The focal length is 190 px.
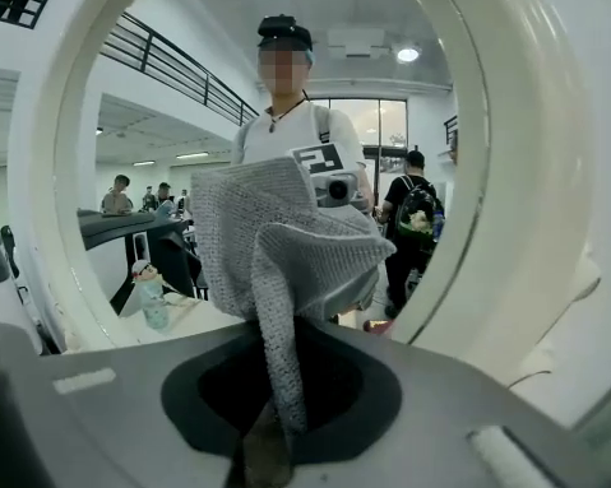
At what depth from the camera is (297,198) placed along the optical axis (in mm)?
97

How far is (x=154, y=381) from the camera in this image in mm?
41

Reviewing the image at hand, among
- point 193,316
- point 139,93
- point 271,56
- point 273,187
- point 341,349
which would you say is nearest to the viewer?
point 341,349

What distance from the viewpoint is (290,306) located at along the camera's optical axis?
0.093m

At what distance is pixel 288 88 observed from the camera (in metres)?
0.495

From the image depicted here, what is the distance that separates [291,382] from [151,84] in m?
3.640

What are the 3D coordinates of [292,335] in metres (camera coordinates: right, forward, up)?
(-0.006, 0.091, -0.045)

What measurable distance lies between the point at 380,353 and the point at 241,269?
0.245ft

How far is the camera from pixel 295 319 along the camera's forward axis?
9.9 centimetres

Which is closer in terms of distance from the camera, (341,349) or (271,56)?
(341,349)

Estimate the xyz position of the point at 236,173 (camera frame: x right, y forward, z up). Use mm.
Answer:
(-36, 93, 37)

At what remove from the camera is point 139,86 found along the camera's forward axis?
62.50 inches

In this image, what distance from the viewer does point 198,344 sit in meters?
0.067

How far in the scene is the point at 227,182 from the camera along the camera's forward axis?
3.63 inches

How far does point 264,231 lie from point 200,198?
4.0 cm

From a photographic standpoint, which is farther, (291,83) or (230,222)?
(291,83)

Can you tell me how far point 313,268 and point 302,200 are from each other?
0.114ft

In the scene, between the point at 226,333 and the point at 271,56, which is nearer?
the point at 226,333

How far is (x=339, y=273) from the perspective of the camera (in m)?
0.096

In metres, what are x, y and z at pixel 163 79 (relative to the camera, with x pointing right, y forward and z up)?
(-2.202, 1.938, 2.564)

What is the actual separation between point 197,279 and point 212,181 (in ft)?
4.927

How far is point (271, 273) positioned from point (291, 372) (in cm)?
5.2

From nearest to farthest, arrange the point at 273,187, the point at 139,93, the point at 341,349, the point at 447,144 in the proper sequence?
the point at 341,349 < the point at 273,187 < the point at 139,93 < the point at 447,144
